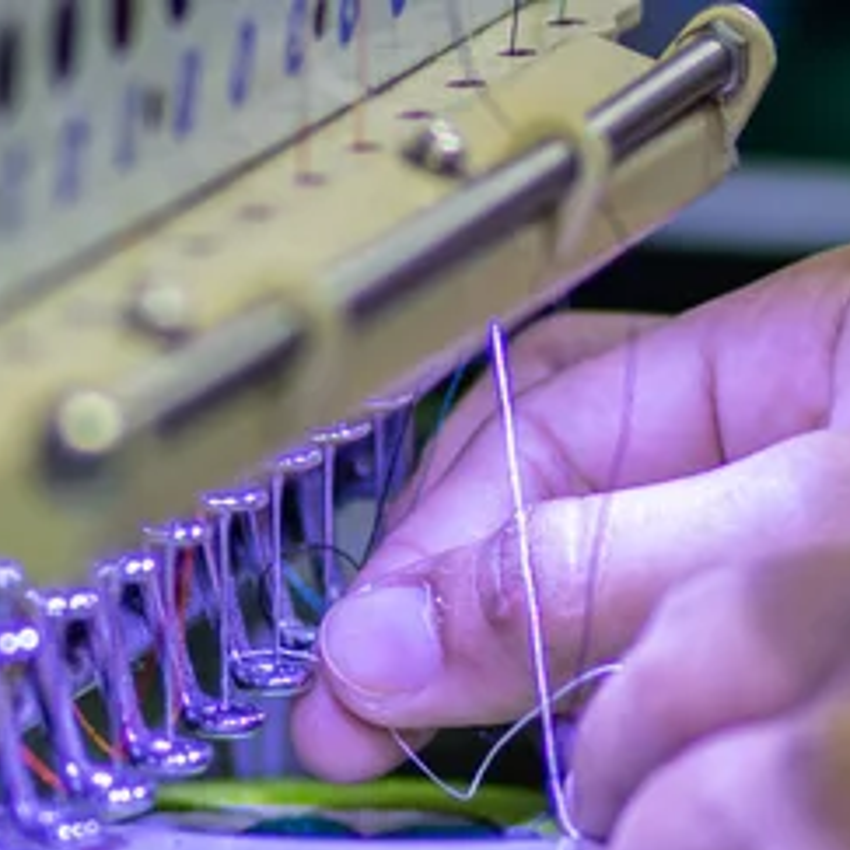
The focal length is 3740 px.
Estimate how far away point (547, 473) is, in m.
0.599
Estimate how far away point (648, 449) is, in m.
0.612
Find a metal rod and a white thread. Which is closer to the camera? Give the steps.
Metal rod: pixel (386, 264), depth ≈ 45.3 cm
White thread: pixel (529, 582), depth ≈ 54.0 cm
Comparison: 45.3 < 54.0
Answer: metal rod
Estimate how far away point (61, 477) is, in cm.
41.8
